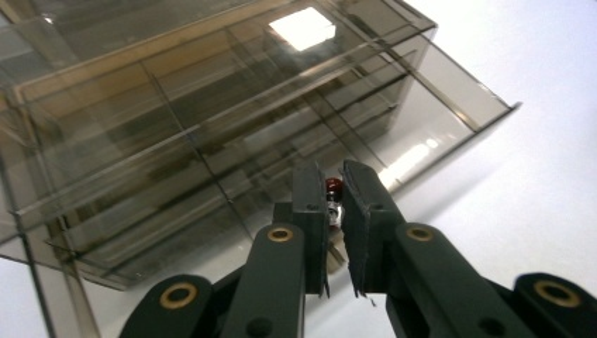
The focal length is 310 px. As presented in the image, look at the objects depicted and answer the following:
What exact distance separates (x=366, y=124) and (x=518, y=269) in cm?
14.7

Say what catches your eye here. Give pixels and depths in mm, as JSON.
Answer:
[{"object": "box", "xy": [211, 120], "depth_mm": 139}]

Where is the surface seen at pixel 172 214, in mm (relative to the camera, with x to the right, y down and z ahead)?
(-70, 25, 170)

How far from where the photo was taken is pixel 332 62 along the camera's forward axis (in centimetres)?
15.8

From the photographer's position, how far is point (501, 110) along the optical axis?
0.926ft

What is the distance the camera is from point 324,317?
195 millimetres

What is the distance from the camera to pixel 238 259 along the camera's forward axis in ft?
0.697

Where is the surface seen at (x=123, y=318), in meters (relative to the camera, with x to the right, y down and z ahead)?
(-0.112, 0.095, 0.193)

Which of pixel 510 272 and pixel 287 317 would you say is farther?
pixel 510 272

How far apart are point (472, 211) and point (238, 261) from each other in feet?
0.585

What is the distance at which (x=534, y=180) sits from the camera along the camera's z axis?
24.7cm

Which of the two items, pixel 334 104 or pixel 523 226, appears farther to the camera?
pixel 523 226

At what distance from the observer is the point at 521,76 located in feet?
1.000

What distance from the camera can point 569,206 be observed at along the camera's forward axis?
0.775 ft

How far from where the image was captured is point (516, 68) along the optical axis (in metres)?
0.311

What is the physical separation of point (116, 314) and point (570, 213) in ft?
1.094

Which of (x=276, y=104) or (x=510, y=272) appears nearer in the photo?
(x=276, y=104)

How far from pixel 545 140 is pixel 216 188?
0.282 meters
